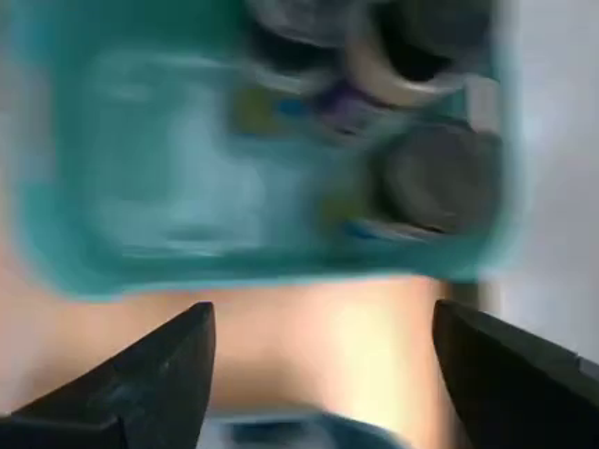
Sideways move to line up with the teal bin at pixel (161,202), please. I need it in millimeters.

My estimate is 72mm left.

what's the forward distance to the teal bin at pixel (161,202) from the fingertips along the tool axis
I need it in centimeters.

14.4cm.

